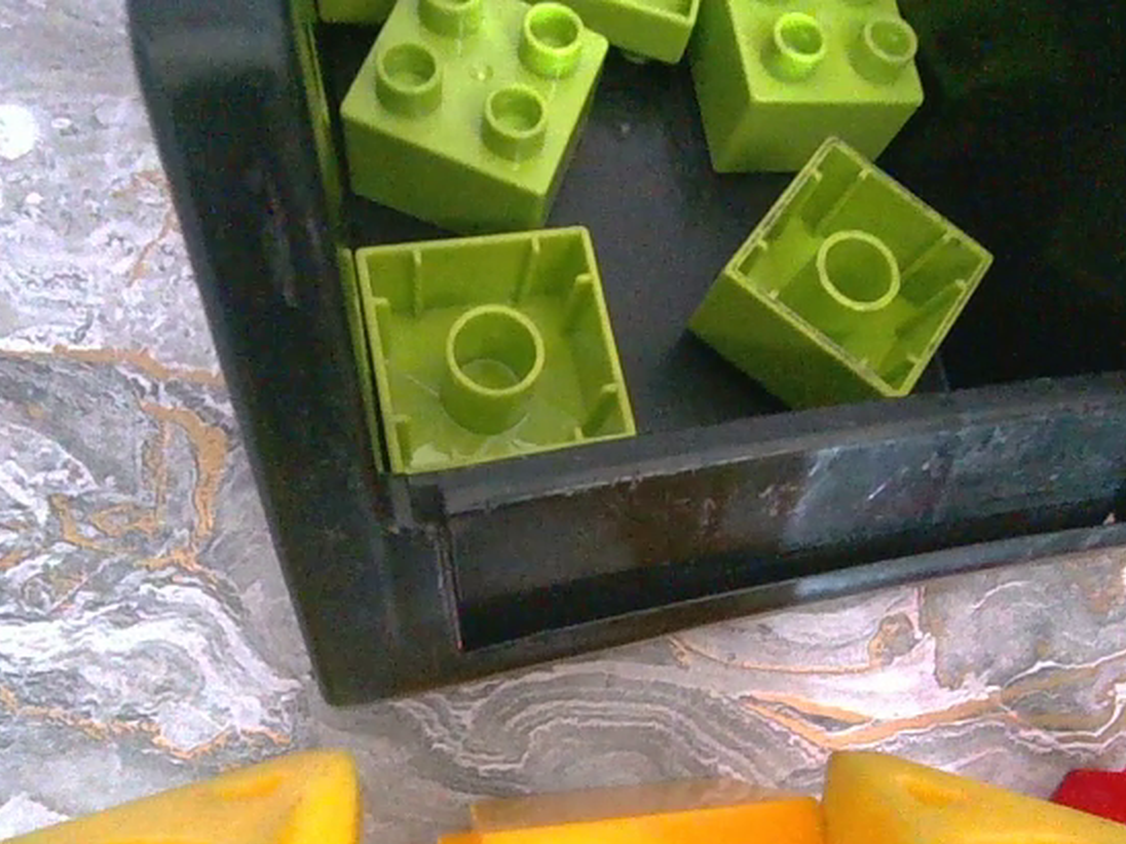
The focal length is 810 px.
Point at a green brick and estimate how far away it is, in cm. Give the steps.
Pixel: (841, 296)
Edge pixels: (771, 390), (915, 200)
Size in pixels = sqrt((915 - 771)**2 + (390 - 200)**2) = 238 px
Real size ~ 3.6 cm
Distance from the camera = focal length * real size / size in pixels = 810 * 3.6 / 238 = 12.3 cm
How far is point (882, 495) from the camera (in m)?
0.094
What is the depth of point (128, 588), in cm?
11.3
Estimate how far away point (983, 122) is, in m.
0.127
